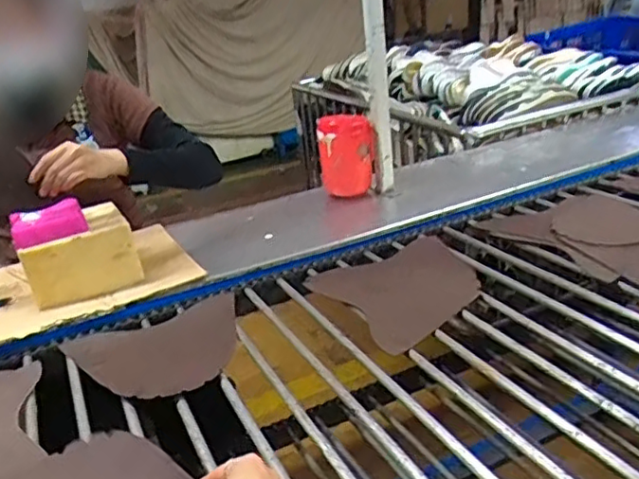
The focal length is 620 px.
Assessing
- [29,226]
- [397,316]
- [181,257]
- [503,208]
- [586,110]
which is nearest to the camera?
[397,316]

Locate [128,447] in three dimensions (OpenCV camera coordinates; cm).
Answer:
(-19.9, 21.7, 65.0)

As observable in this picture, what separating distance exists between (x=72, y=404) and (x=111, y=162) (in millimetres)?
410

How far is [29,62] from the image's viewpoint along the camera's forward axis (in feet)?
3.820

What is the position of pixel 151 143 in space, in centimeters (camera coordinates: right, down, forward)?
(-33.8, -19.4, 125.5)

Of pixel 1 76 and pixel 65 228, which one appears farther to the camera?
pixel 1 76

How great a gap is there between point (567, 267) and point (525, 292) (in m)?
0.106

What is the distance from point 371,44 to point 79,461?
0.947 m

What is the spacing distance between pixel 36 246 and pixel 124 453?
447 millimetres

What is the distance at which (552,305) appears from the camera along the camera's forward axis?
872 millimetres

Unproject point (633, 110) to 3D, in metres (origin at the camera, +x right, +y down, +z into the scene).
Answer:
(0.838, -0.345, 1.664)

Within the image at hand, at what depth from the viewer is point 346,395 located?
737 millimetres

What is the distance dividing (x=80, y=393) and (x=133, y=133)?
23.87 inches

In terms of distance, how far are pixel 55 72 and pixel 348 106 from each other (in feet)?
3.658

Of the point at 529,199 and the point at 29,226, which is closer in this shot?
the point at 29,226

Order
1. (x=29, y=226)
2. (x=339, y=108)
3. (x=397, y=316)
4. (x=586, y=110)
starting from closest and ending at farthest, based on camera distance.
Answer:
1. (x=397, y=316)
2. (x=29, y=226)
3. (x=586, y=110)
4. (x=339, y=108)

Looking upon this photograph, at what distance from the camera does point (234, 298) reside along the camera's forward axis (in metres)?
0.998

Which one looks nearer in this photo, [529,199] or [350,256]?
[350,256]

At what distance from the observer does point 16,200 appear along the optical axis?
3.314 ft

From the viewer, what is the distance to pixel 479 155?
1.566m

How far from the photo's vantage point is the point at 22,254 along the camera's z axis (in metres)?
0.965

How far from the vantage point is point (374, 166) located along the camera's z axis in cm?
134.3

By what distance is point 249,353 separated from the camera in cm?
86.4
